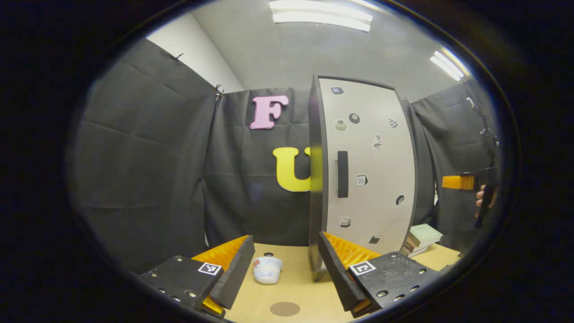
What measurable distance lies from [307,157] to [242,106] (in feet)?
2.25

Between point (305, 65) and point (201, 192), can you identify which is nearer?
point (201, 192)

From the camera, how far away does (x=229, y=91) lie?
200.2 centimetres

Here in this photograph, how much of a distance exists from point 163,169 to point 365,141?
3.169ft

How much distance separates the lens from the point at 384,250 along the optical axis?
363 millimetres

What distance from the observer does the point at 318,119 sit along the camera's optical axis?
461 millimetres

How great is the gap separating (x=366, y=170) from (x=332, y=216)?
7.50 inches

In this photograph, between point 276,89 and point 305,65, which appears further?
point 305,65

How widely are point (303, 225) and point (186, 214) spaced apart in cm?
74.0

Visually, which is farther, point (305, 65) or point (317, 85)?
point (305, 65)

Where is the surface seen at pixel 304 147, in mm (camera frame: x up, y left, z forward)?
(116, -115, 900)

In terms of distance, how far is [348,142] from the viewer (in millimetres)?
412

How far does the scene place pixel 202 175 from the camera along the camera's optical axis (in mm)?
880

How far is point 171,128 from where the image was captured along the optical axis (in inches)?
25.35

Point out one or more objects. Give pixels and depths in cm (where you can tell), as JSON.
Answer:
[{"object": "cabinet", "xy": [365, 170], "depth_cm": 40.0}, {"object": "dark vertical handle", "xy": [342, 174], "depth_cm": 38.5}, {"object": "round brown coaster", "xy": [285, 308]}]

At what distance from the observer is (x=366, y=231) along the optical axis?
15.10 inches

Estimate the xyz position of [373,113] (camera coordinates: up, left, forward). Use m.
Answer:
(0.210, -0.323, 0.427)

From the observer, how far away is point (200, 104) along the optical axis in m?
0.88
